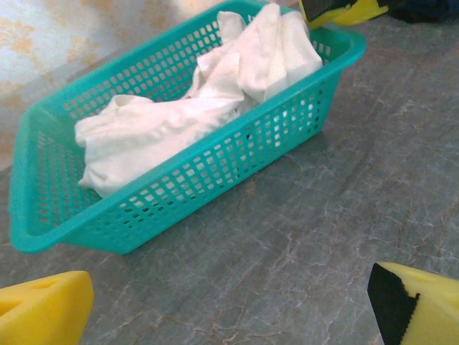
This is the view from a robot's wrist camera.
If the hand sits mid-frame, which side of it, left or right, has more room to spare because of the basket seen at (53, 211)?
right
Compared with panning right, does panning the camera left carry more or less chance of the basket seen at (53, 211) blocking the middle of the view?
more
